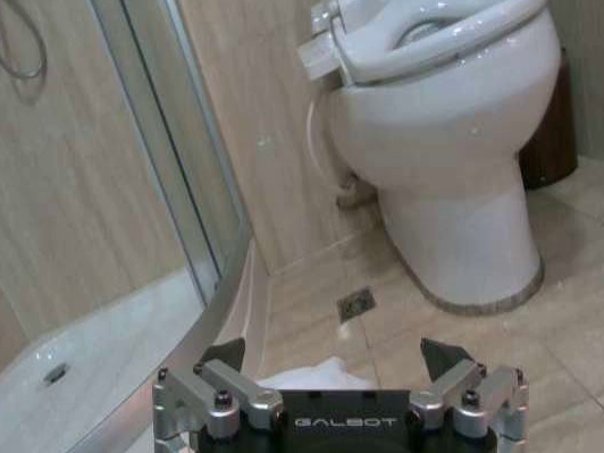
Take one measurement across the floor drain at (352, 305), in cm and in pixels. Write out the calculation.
Physical span: about 9.9 cm
Edges: (339, 312), (373, 296)
Span in pixels = sqrt((373 - 339)^2 + (312 - 296)^2) = 38 px
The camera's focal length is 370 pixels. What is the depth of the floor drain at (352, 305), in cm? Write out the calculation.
Distance = focal length * physical span / span in pixels = 370 * 9.9 / 38 = 96.4 cm
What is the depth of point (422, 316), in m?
0.88
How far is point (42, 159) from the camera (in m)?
1.21
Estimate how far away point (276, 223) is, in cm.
132.6
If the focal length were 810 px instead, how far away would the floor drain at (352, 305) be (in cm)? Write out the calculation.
Distance = focal length * physical span / span in pixels = 810 * 9.9 / 38 = 211.0 cm
